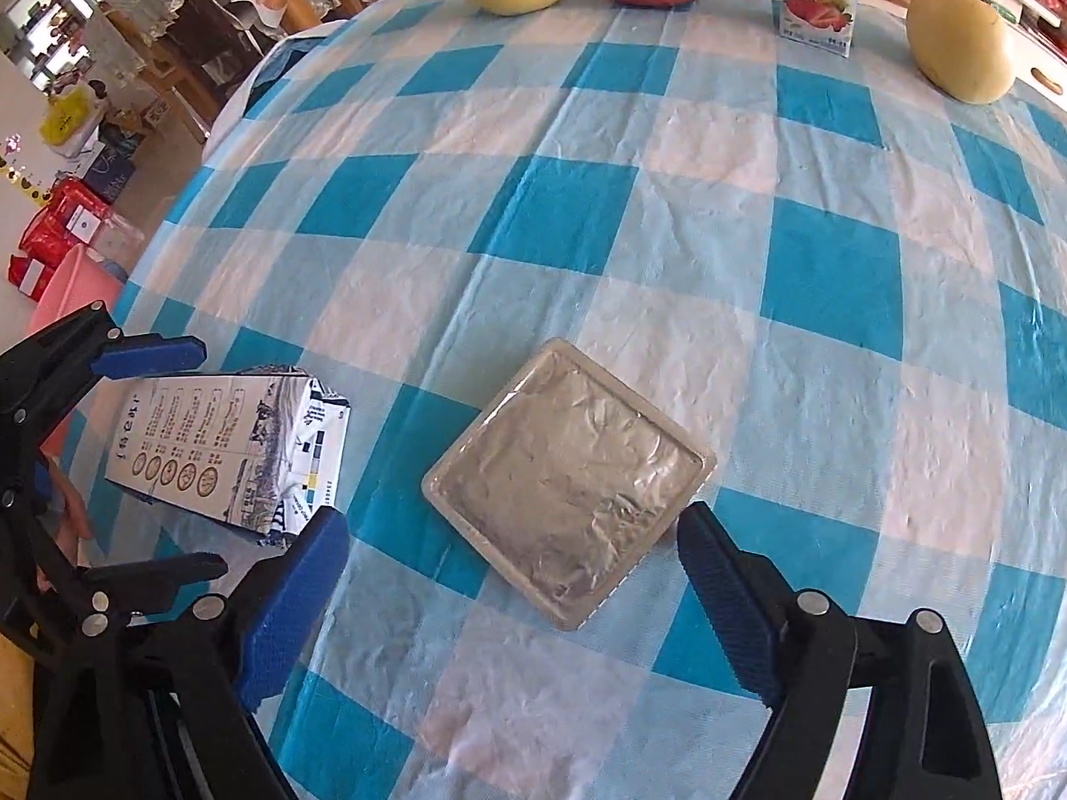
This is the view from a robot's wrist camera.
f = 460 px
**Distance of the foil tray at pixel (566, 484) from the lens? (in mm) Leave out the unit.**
123

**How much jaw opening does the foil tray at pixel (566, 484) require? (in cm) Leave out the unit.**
6.2

